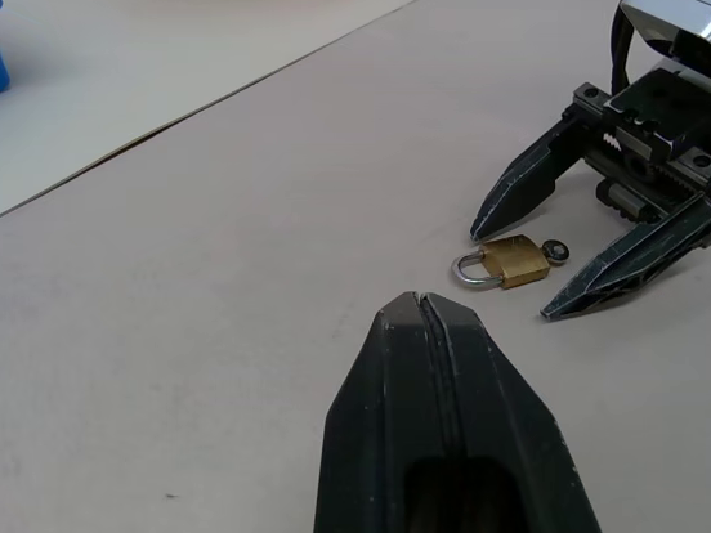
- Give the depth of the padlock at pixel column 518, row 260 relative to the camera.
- 214 millimetres.
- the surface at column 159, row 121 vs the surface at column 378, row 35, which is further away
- The surface at column 378, row 35.
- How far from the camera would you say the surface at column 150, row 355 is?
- 178 millimetres.
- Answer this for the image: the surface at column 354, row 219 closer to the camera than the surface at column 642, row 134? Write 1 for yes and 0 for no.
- 0
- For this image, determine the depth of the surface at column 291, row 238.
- 222 millimetres.
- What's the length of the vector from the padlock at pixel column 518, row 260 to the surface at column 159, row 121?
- 201 millimetres.
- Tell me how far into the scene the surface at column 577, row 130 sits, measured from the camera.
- 217 millimetres.
